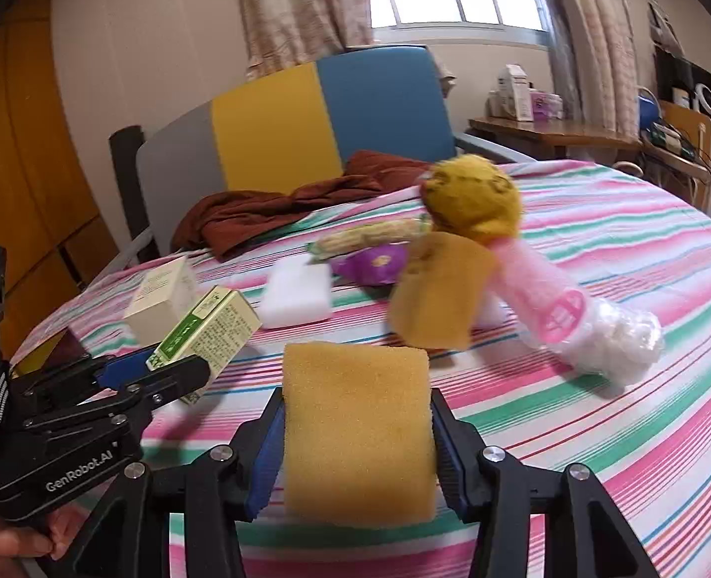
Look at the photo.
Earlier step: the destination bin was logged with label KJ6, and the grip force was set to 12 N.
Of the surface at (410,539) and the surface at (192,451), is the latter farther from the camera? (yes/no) yes
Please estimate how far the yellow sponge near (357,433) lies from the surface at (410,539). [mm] 58 millimeters
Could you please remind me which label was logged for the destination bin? KJ6
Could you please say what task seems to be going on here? Picking up or moving a block
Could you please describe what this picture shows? Black gripper jaws hold a yellowish-tan block above a striped cloth scattered with small boxes and other items, with a grey, yellow and blue backrest behind.
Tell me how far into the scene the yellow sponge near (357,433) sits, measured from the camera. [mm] 92 millimeters
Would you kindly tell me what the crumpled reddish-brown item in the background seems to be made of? Fabric
